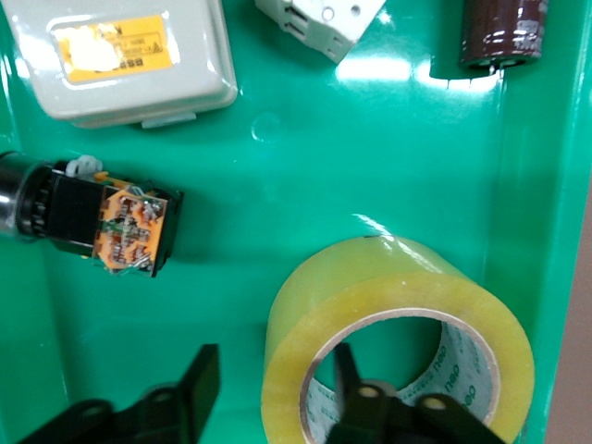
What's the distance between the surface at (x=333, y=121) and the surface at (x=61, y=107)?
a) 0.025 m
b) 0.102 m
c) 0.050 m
b
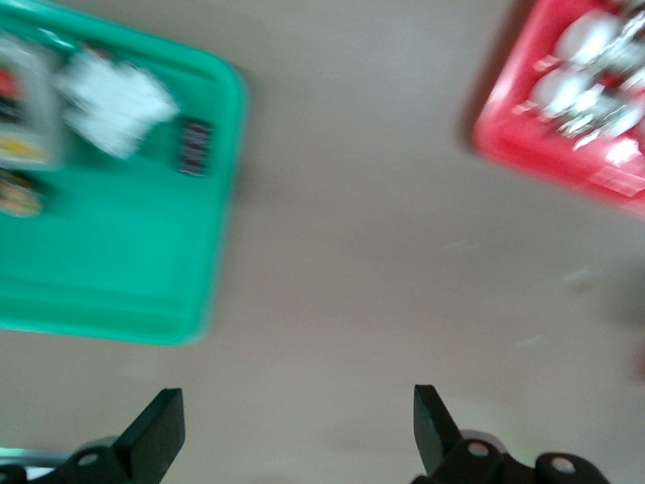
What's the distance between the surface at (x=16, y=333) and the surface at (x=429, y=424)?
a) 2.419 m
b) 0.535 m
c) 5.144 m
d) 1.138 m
b
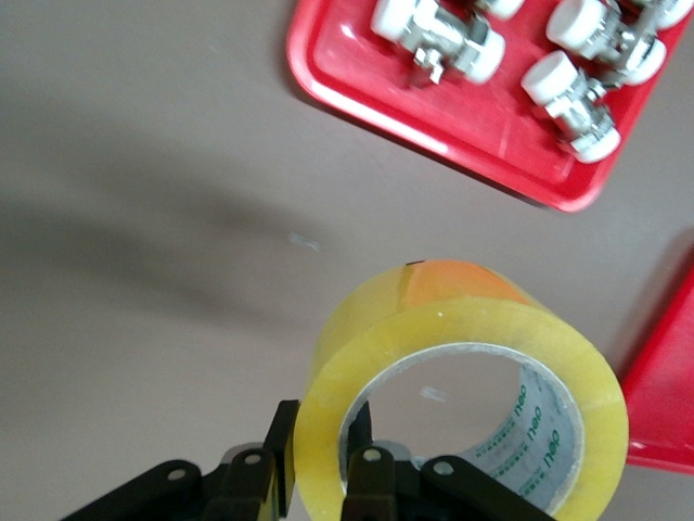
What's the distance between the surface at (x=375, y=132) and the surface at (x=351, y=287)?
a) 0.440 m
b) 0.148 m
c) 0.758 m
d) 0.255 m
b
